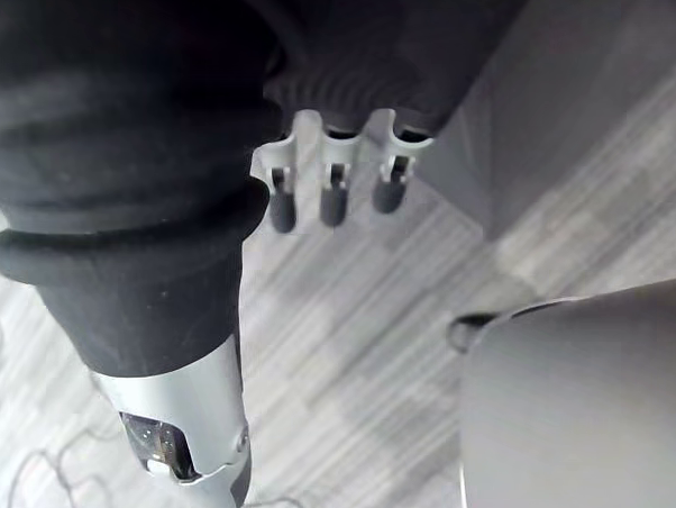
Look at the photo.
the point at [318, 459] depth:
25.5 in.
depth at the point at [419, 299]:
23.8 in.
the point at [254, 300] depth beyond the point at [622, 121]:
7.8 in.
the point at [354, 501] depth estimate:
24.3 in.
